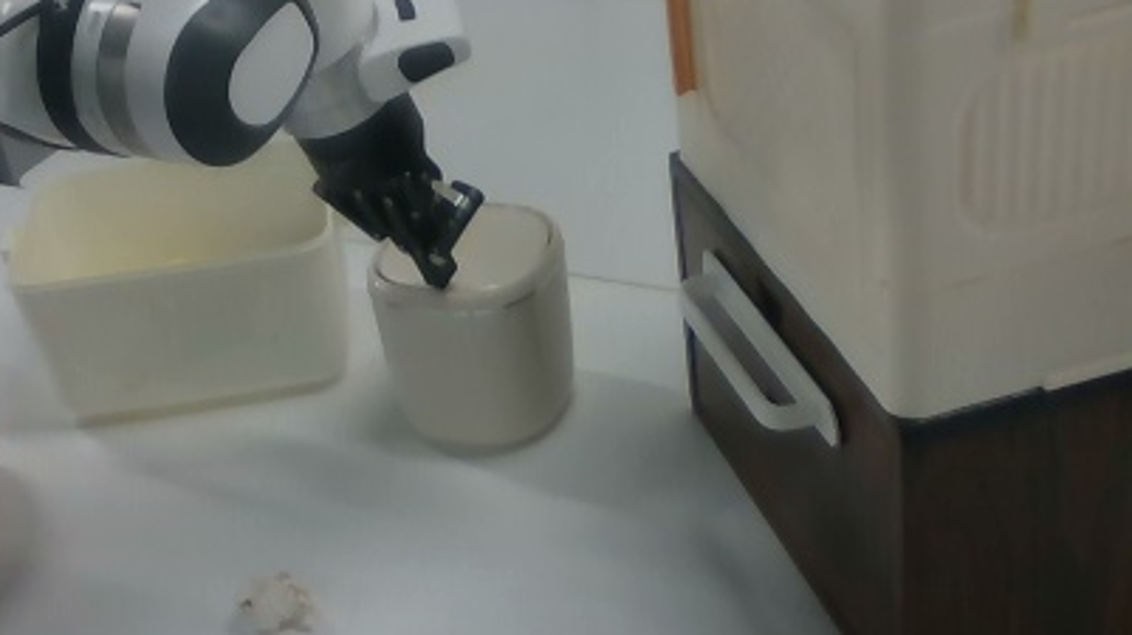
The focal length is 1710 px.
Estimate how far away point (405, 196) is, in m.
1.07
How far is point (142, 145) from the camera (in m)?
0.89
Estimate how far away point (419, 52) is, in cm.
97.8
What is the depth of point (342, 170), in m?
1.03
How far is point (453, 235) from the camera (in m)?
1.07
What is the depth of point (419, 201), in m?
1.06
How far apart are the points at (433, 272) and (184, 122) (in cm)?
29.9
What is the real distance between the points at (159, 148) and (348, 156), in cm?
15.6
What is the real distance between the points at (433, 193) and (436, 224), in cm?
5.9
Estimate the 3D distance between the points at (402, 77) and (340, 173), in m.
0.08
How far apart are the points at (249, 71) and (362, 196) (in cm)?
21.3
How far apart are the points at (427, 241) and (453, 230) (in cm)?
4.5
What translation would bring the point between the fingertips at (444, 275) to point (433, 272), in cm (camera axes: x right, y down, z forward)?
-0.6, -0.1, -2.2
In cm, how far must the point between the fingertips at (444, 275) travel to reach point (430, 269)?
2.6
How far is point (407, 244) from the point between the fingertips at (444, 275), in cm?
4.7
